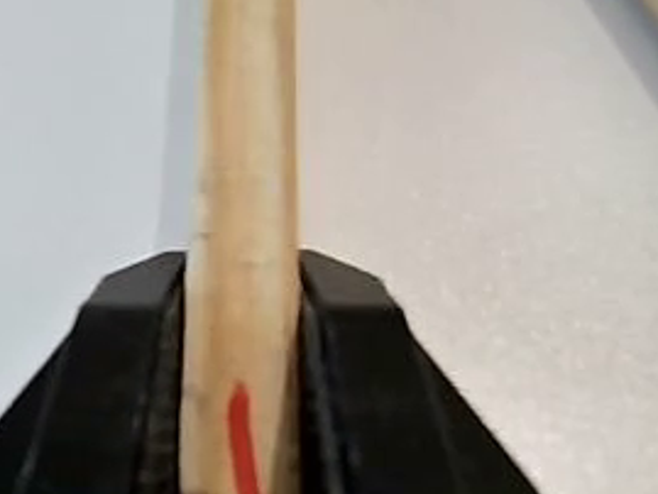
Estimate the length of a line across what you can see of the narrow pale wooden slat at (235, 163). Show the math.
True size ≈ 1.1 cm
Edges: (201, 163), (294, 164)
Size in pixels = √((294 − 201)² + (164 − 163)²) = 93 px
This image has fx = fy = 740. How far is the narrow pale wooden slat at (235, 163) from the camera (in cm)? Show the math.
Depth = focal length × true size / size in pixels = 740 × 1.1 / 93 = 8.8 cm
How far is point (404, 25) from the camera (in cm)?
14.2
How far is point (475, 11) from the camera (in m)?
0.143
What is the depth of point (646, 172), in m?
0.128
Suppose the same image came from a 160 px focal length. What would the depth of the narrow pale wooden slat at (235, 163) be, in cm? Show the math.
Depth = focal length × true size / size in pixels = 160 × 1.1 / 93 = 1.9 cm
